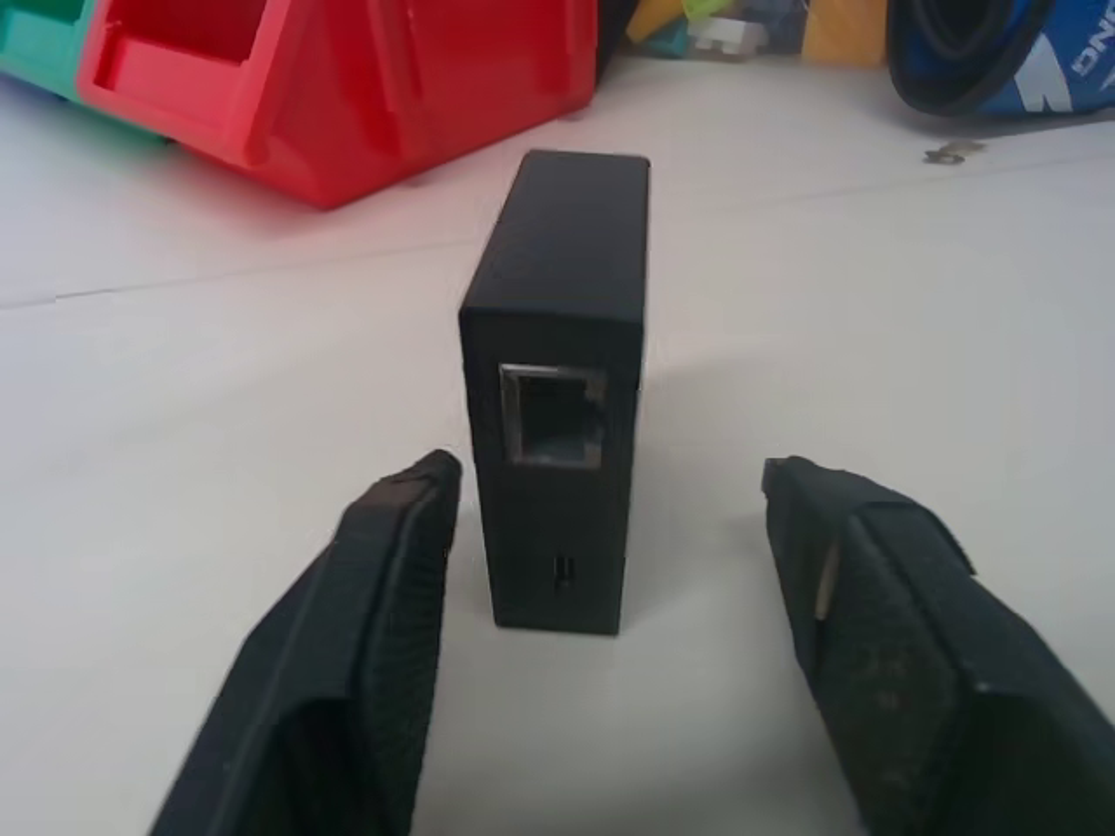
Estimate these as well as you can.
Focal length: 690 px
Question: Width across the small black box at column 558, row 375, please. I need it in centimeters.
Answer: ~2.0 centimeters

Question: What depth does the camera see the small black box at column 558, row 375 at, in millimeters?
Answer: ~78 millimeters

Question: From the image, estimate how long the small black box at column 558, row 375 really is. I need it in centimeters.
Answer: ~7.5 centimeters

